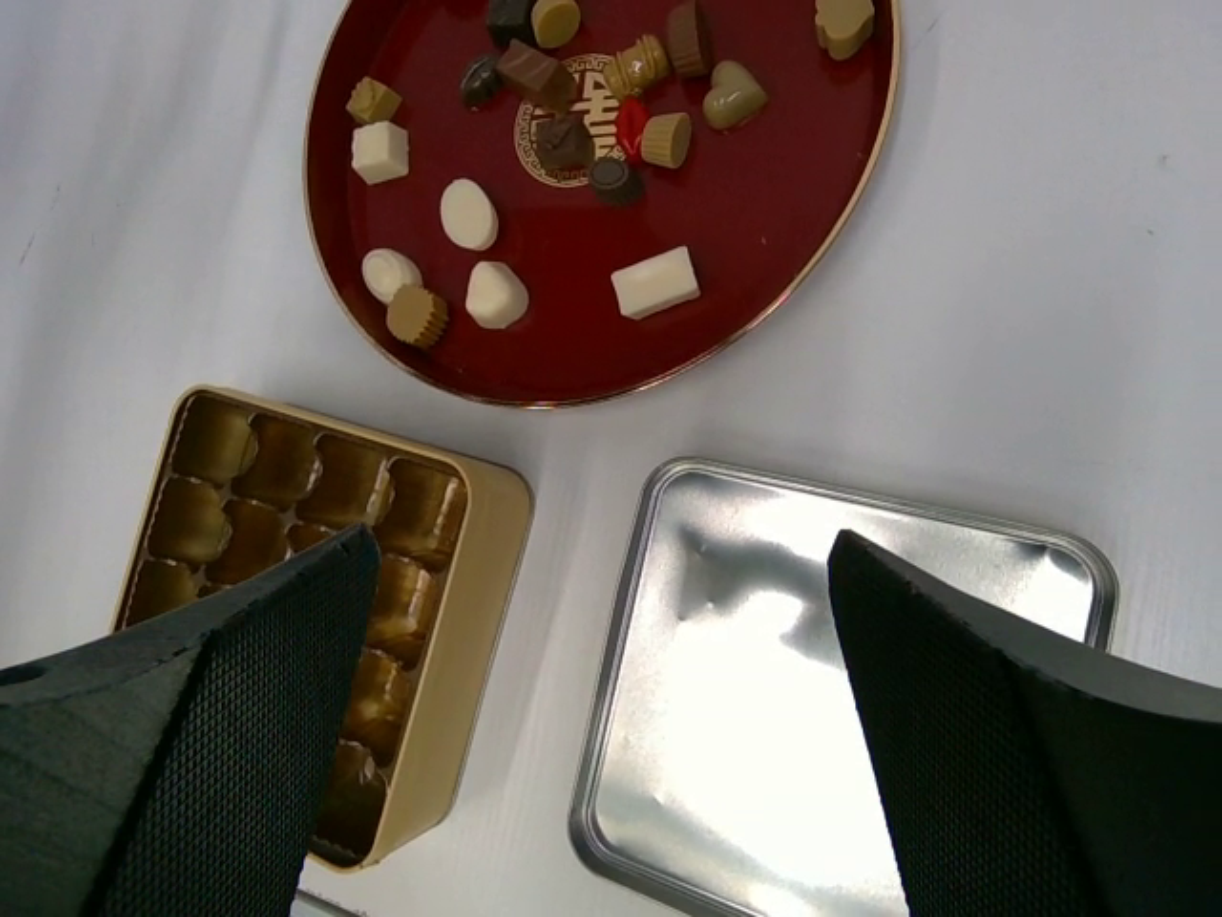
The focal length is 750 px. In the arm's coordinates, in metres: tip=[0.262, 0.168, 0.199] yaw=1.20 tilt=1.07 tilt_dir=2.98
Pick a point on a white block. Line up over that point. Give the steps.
White block: at (655, 285)
Spot straight below the gripper: (760, 565)
Error right in the image ≈ -0.039 m
Error up in the image ≈ 0.122 m
Image right, in the arm's axes = (cos(yaw), sin(yaw)) = (cos(1.20), sin(1.20)) = (0.362, 0.932)
Image up, in the arm's axes = (-sin(yaw), cos(yaw)) = (-0.932, 0.362)
Move = error right × image right + error up × image up = -0.039 × (0.362, 0.932) + 0.122 × (-0.932, 0.362) = (-0.128, 0.008) m
New position = tip + move = (0.262, 0.168) + (-0.128, 0.008) = (0.134, 0.176) m
Length of the move = √((-0.128)² + 0.008²) = 0.128 m
Lined up to begin with (within 0.02 m)? 0.128 ≥ 0.02, so no
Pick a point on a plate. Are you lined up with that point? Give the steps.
Plate: at (766, 191)
Spot straight below the gripper: (760, 565)
Error right in the image ≈ 0.008 m
Error up in the image ≈ 0.166 m
Image right, in the arm's axes = (cos(yaw), sin(yaw)) = (cos(1.20), sin(1.20)) = (0.362, 0.932)
Image up, in the arm's axes = (-sin(yaw), cos(yaw)) = (-0.932, 0.362)
Move = error right × image right + error up × image up = 0.008 × (0.362, 0.932) + 0.166 × (-0.932, 0.362) = (-0.152, 0.068) m
New position = tip + move = (0.262, 0.168) + (-0.152, 0.068) = (0.110, 0.236) m
Length of the move = √((-0.152)² + 0.068²) = 0.167 m
Lined up (within 0.02 m)? 0.167 ≥ 0.02, so no
